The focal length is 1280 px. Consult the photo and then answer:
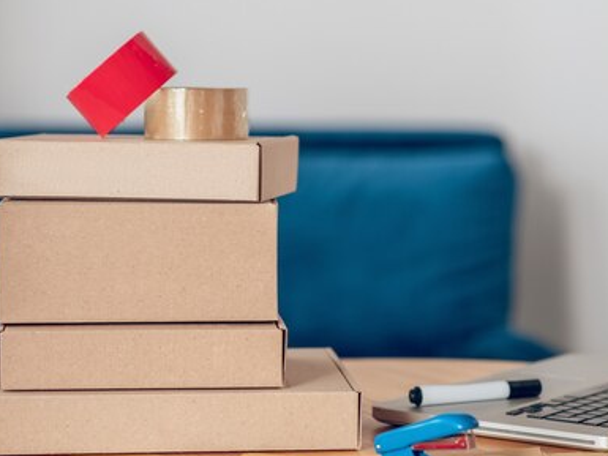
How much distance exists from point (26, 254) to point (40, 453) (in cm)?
17

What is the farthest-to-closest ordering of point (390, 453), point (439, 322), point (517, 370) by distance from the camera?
1. point (439, 322)
2. point (517, 370)
3. point (390, 453)

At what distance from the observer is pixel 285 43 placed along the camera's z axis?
2640 millimetres

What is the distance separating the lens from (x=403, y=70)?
2.67m

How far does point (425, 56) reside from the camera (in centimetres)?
267

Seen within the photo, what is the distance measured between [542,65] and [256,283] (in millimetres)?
1716

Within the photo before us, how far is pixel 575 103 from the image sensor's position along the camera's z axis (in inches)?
104

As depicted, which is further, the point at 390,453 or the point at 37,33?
the point at 37,33

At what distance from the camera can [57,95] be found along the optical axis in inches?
103

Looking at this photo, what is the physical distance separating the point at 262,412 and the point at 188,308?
11 centimetres

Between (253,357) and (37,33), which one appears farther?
(37,33)

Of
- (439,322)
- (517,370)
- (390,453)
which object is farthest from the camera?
(439,322)

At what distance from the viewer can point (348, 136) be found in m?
2.42

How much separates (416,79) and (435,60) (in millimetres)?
57

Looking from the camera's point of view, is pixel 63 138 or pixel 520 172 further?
pixel 520 172

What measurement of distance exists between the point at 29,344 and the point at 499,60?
179cm

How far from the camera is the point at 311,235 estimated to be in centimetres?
232

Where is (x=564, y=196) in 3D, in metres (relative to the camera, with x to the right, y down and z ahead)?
(0.55, -0.07, 2.67)

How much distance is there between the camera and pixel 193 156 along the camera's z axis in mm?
1067

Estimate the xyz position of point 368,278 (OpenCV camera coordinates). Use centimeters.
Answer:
(12, 9, 233)

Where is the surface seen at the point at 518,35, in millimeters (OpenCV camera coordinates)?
(450, -404, 2673)

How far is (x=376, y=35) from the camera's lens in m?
2.66

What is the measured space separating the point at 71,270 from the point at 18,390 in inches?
4.3
